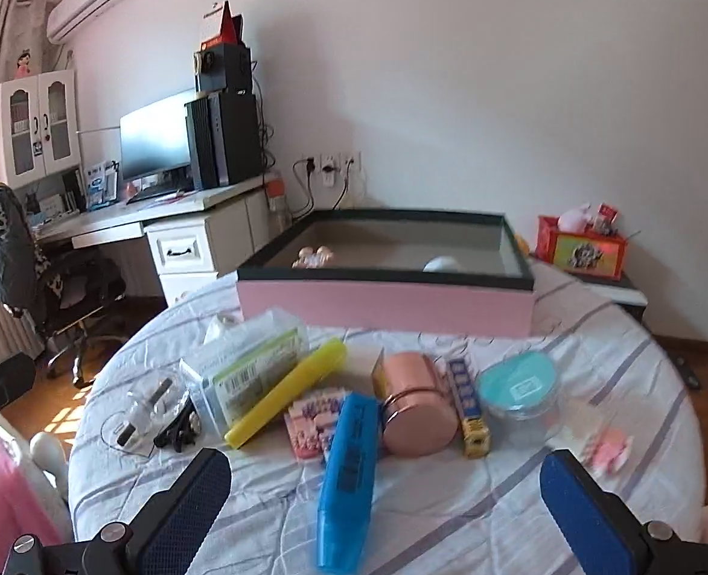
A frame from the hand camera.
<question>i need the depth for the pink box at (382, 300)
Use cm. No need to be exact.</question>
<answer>33cm</answer>
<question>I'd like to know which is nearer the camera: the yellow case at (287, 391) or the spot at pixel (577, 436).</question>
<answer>the spot at pixel (577, 436)</answer>
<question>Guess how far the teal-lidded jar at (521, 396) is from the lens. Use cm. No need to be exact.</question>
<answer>18cm</answer>
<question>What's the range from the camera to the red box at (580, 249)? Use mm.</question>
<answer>1156mm</answer>
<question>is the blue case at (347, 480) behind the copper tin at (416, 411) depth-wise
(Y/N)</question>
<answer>N</answer>
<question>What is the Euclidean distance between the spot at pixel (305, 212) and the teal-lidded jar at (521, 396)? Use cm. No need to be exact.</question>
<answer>151cm</answer>
